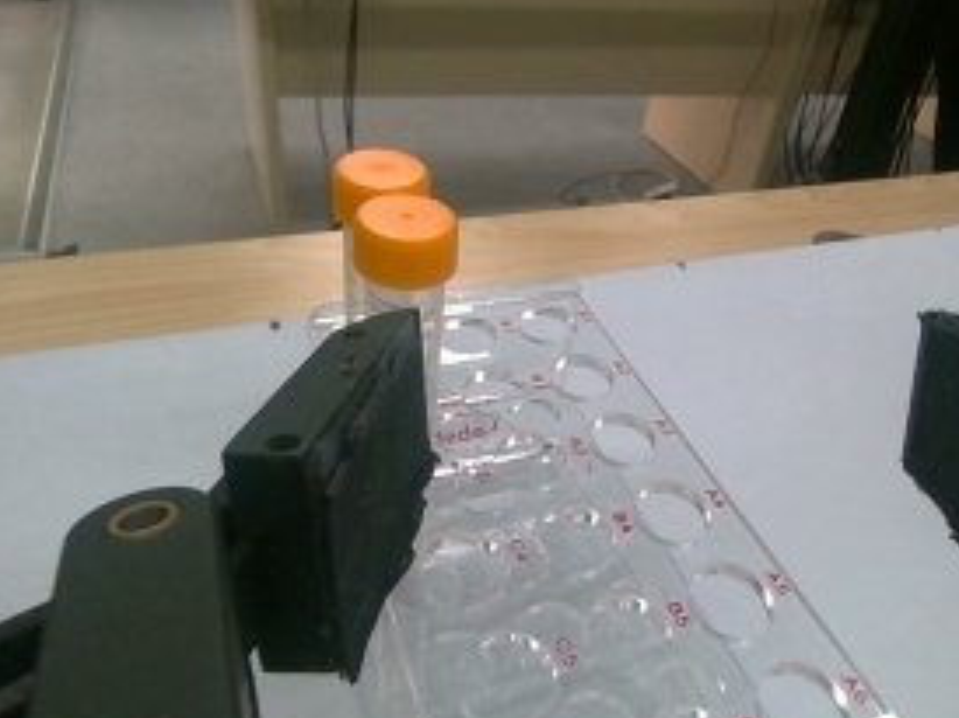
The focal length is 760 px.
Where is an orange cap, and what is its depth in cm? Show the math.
Position in the image: (404, 222)
Opposite edges: (355, 241), (456, 241)
Span in pixels = 456 - 355 = 101 px
Actual span: about 2.0 cm
Distance = focal length * actual span / span in pixels = 760 * 2.0 / 101 = 15.0 cm
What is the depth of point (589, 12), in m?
1.49
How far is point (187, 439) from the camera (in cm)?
25.5
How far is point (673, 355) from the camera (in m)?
0.34
